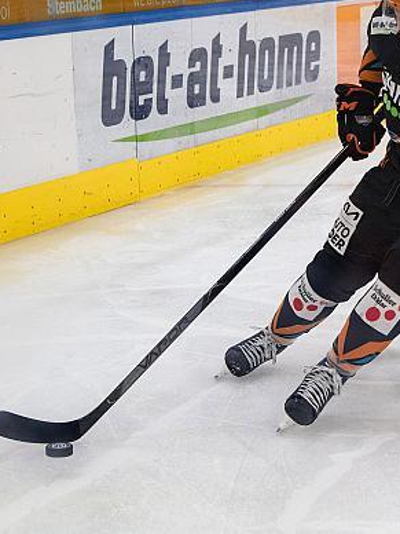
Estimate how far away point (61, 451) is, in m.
5.730
